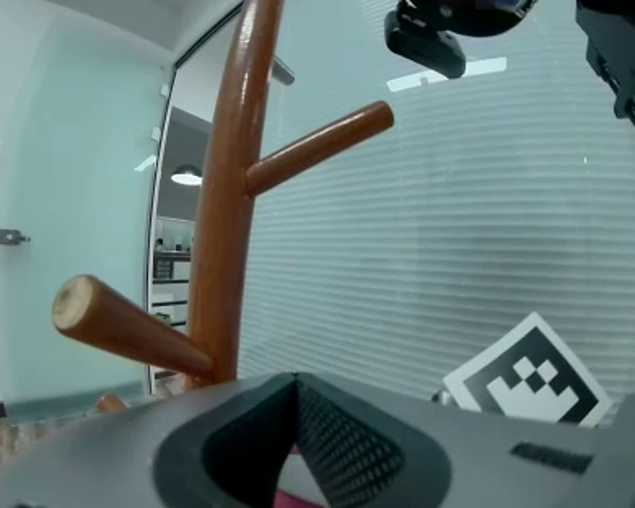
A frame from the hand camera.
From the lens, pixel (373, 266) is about 0.493 meters away.
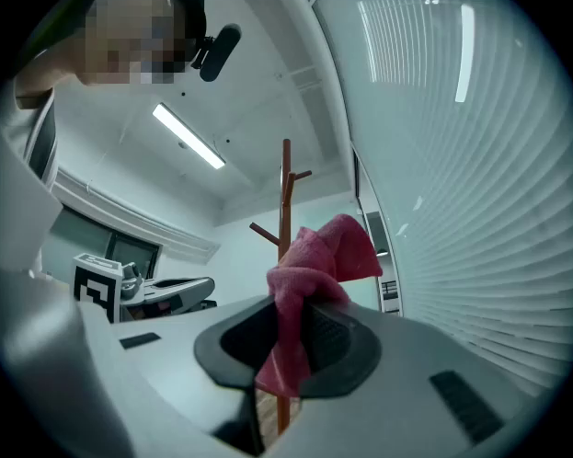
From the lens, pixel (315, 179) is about 2.162 meters away.
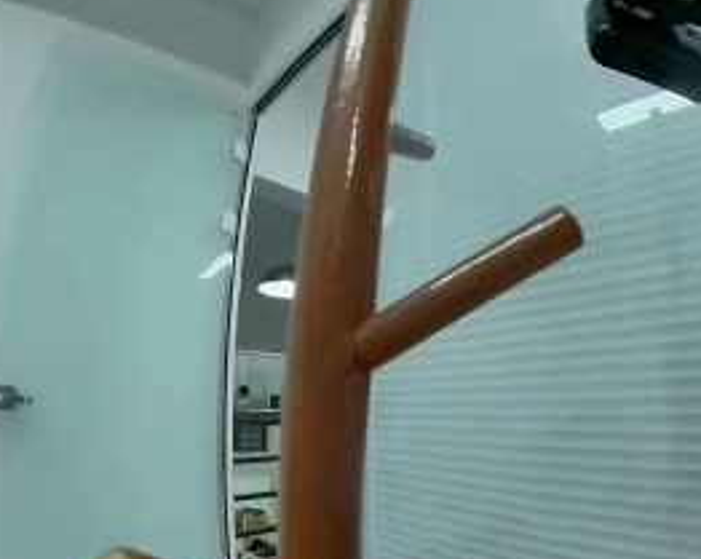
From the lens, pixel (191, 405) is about 1.305 meters away.
